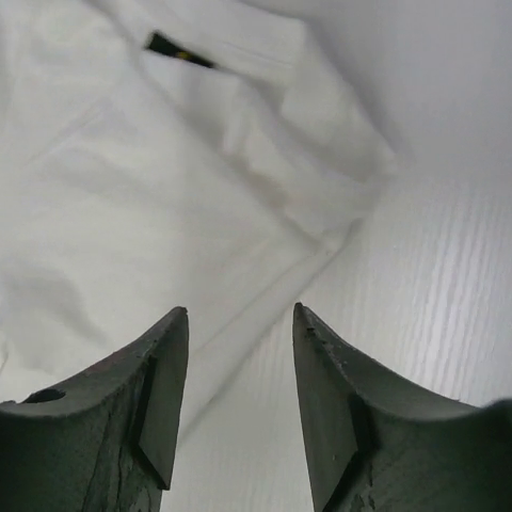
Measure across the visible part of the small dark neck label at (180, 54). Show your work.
True size: about 3.6 cm
Edge pixels: (150, 40), (206, 67)
Apparent size = sqrt((206 - 150)^2 + (67 - 40)^2) = 62 px
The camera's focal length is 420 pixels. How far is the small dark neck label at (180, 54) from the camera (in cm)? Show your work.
Depth = focal length * true size / apparent size = 420 * 3.6 / 62 = 24.4 cm
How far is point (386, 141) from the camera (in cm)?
20.7
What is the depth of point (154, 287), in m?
0.263
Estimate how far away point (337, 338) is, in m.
0.112
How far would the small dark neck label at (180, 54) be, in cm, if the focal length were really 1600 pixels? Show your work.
Depth = focal length * true size / apparent size = 1600 * 3.6 / 62 = 92.9 cm
